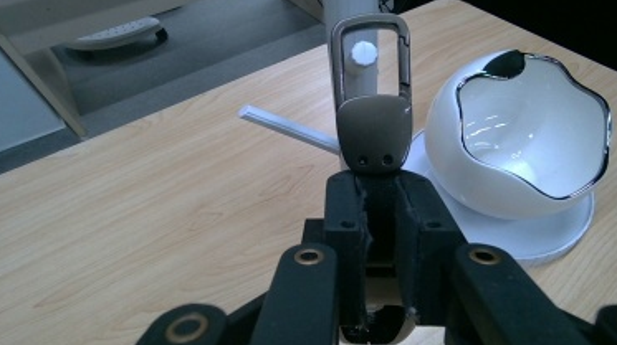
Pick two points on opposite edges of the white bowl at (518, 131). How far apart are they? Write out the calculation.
Real span ≈ 13.3 cm
Edges: (427, 126), (607, 144)
Span in pixels = √((607 − 427)² + (144 − 126)²) = 181 px
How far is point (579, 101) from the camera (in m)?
0.281
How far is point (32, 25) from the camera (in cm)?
107.2
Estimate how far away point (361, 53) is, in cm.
10.8
